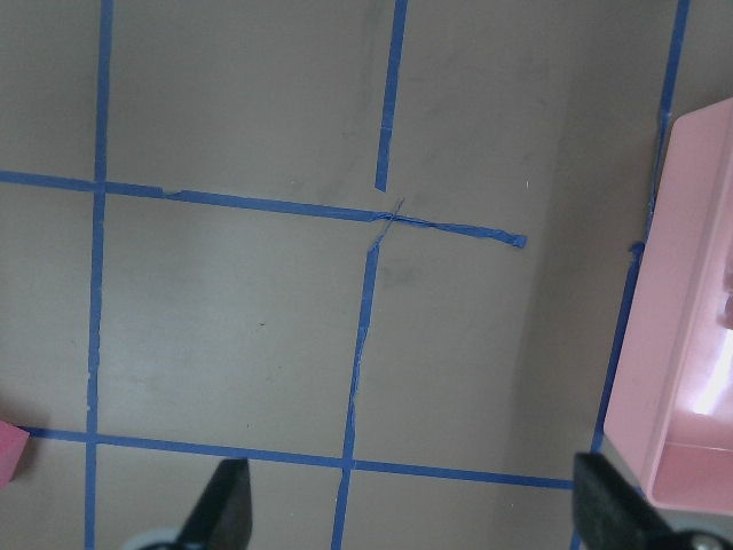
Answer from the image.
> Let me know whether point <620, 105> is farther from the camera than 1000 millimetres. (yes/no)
no
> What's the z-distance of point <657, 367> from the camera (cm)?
around 42.1 centimetres
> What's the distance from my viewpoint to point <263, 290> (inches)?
around 18.9 inches
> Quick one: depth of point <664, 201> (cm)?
around 45.1 centimetres
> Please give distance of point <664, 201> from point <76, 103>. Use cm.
around 50.6 centimetres
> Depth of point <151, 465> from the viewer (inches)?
around 20.0 inches
